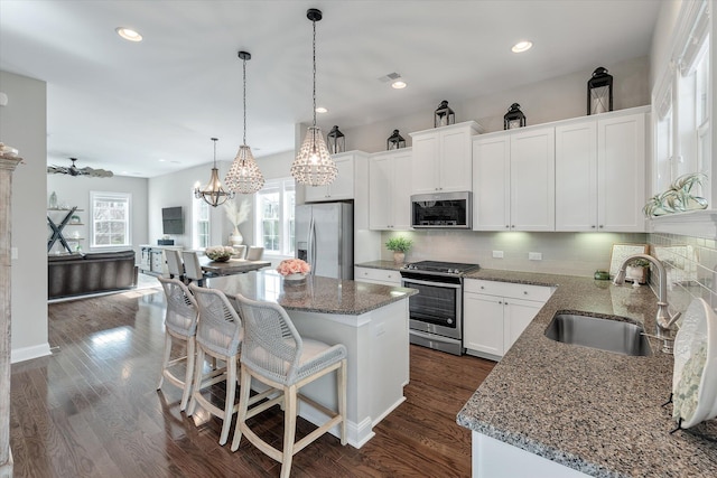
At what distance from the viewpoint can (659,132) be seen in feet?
8.02

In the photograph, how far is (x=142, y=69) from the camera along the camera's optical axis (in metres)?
3.34

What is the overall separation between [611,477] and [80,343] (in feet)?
17.1

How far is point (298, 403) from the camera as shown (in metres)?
2.45

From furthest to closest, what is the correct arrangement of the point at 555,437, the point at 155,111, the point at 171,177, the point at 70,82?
the point at 171,177
the point at 155,111
the point at 70,82
the point at 555,437

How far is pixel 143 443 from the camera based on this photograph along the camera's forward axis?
7.04ft

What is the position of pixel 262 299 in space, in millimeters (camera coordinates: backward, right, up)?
(-2297, -664, -419)

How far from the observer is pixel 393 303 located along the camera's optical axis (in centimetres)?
253

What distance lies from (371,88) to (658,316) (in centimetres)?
331

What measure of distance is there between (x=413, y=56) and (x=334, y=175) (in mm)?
1345

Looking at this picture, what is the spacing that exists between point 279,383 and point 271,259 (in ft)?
18.4

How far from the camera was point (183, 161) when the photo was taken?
315 inches

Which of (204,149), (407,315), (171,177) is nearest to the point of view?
(407,315)

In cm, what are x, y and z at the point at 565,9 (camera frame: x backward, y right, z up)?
(-242, 151, 168)

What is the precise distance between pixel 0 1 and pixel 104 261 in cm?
553

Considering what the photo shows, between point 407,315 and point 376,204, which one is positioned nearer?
point 407,315

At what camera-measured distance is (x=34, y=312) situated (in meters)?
3.62

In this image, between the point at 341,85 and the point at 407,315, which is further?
the point at 341,85

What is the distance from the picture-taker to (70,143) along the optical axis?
6.32 m

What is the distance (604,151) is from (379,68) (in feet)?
7.37

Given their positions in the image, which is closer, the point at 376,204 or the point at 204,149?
the point at 376,204

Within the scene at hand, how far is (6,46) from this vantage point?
2902mm

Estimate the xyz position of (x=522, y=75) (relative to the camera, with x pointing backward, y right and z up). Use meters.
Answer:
(-3.45, 1.71, 1.70)
